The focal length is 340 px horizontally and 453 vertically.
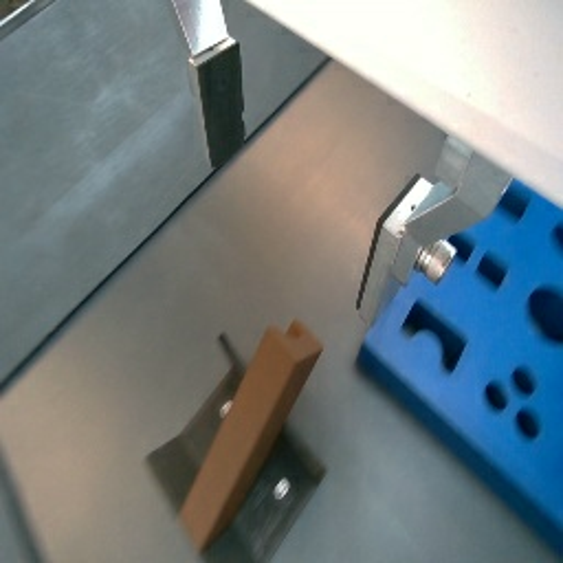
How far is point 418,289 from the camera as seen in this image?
32.1 cm

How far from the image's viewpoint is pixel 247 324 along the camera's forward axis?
37.6cm

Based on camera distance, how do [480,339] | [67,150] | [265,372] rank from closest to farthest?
[265,372]
[480,339]
[67,150]

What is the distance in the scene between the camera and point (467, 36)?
0.246ft

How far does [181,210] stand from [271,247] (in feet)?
0.404

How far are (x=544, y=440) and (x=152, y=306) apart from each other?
1.250 ft

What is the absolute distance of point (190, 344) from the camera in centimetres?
37.3

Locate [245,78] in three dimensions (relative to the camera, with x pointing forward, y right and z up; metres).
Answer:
(0.448, -0.039, 0.200)

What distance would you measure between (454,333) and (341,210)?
16.7 centimetres

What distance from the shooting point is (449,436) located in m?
0.296

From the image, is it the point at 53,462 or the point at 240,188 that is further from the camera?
the point at 240,188

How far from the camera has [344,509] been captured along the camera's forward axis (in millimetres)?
309

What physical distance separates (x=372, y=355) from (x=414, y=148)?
0.238m

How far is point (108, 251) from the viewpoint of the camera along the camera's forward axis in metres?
0.400

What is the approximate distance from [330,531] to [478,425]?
143 millimetres

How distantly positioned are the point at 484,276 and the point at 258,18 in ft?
1.189

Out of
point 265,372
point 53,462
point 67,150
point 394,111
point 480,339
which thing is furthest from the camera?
point 394,111

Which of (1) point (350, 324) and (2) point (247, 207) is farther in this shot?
(2) point (247, 207)

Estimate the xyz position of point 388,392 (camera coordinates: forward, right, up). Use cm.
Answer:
(33.9, 11.2, -8.3)

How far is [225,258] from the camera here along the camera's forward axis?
15.96 inches

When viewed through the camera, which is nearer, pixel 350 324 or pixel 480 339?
pixel 480 339

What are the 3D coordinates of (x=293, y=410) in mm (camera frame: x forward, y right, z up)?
(342, 18, -96)

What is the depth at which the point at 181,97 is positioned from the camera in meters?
0.417
